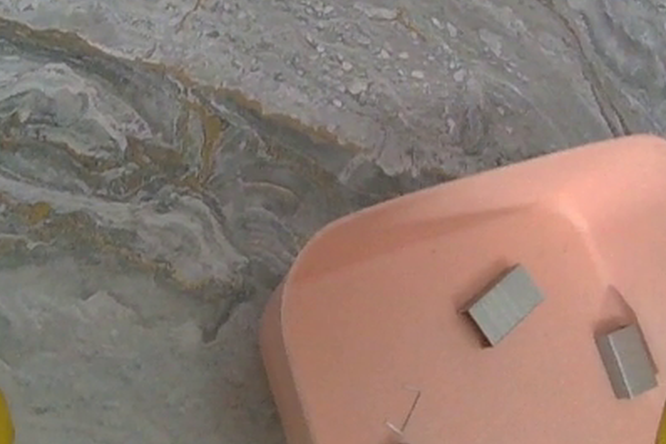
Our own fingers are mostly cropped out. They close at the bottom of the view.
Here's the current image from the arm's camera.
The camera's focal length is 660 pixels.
How far ahead, along the approach direction, is the matt plastic tray seen at [551, 260] from the gripper fingers?
0.105m.
Side of the matt plastic tray seen at [551, 260] with respect to the end effector: left or right?
Right.
